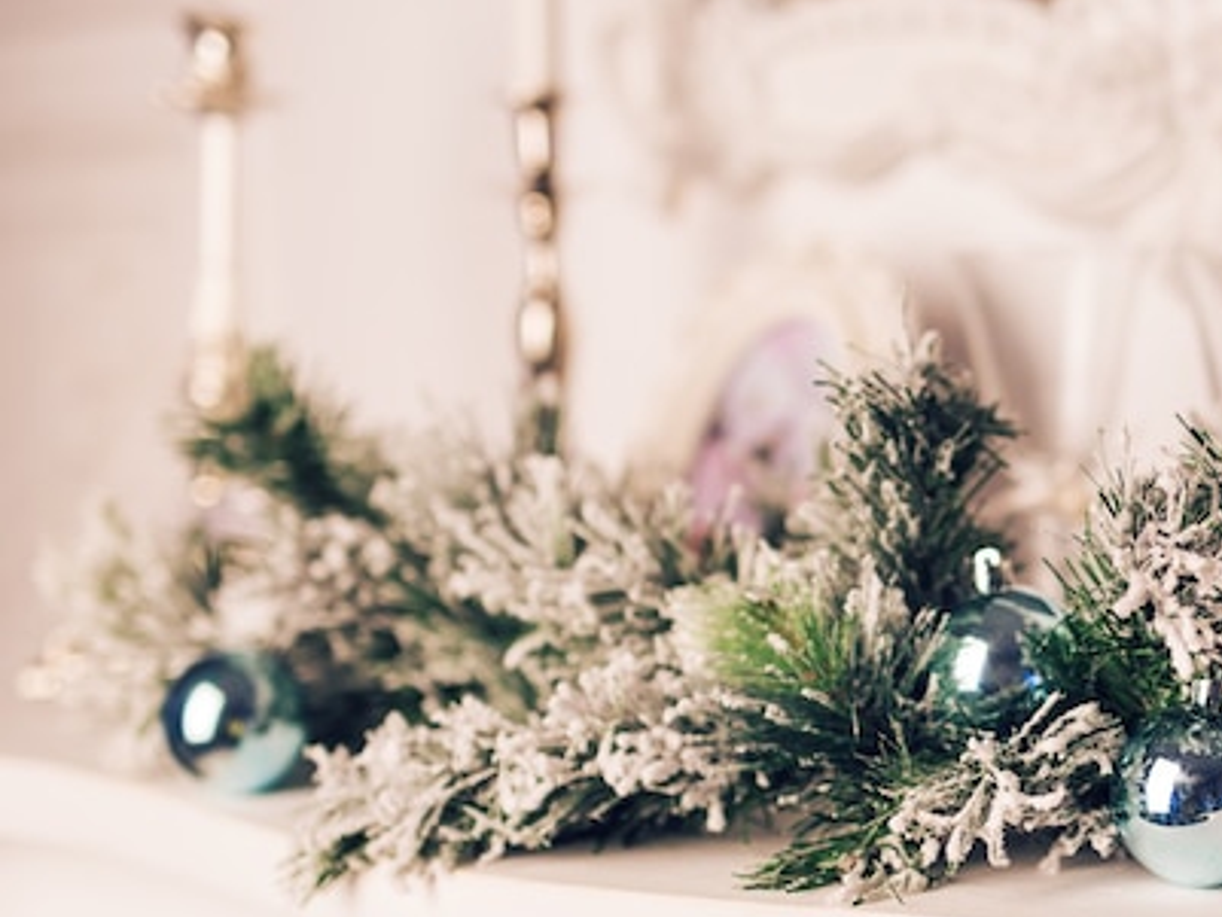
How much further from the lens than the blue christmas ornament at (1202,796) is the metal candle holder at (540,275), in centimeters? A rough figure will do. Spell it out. sixty-five centimetres
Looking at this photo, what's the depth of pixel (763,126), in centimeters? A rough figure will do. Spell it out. one hundred sixty-one centimetres
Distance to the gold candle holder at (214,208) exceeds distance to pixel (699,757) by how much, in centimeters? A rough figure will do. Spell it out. fifty-two centimetres
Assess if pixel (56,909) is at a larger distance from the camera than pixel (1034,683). yep
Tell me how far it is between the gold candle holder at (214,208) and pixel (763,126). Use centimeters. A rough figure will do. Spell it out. twenty-nine centimetres
